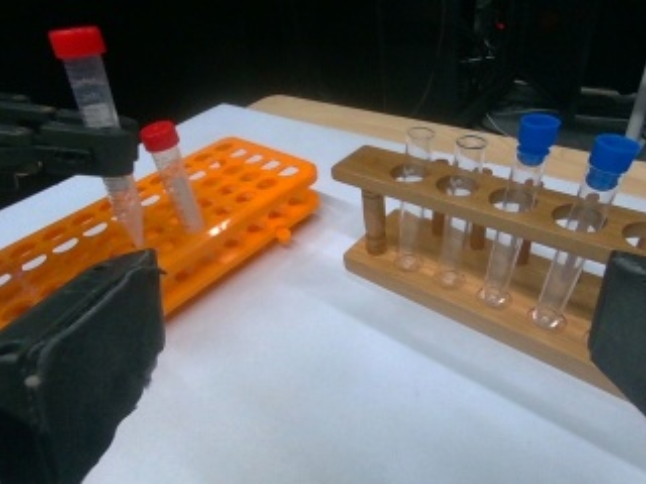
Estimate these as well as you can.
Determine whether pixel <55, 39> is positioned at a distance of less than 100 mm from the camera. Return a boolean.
false

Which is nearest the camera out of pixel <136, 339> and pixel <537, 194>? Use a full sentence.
In the comparison between pixel <136, 339> and pixel <537, 194>, the closer to the camera is pixel <136, 339>.

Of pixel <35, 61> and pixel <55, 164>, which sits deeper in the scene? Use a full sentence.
Comparing how far pixel <35, 61> and pixel <55, 164> are from the camera, the farther is pixel <35, 61>.

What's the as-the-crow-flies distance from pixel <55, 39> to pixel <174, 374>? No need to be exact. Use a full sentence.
A string stretched from pixel <55, 39> to pixel <174, 374> would measure 189 mm.

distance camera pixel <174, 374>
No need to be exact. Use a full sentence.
The camera sees pixel <174, 374> at a depth of 269 mm.

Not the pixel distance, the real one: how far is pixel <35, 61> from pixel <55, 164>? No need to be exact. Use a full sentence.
The distance separating pixel <35, 61> and pixel <55, 164> is roughly 914 mm.

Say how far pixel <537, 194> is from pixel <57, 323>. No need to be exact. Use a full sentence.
Measured in 3D, the distance from pixel <537, 194> to pixel <57, 323> is 210 mm.

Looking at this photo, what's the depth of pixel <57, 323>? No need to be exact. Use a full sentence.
The depth at pixel <57, 323> is 59 mm.

